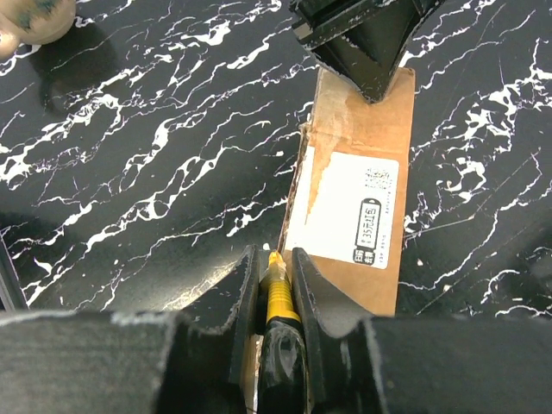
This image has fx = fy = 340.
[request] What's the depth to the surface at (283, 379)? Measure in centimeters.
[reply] 7.7 cm
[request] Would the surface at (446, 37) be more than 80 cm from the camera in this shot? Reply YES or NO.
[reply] NO
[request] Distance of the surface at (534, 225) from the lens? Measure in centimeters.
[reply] 27.5 cm
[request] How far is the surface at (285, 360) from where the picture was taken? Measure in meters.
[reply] 0.080 m
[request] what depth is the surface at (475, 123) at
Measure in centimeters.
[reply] 31.3 cm
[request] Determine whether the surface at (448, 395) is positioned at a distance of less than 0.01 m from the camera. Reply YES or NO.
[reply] NO
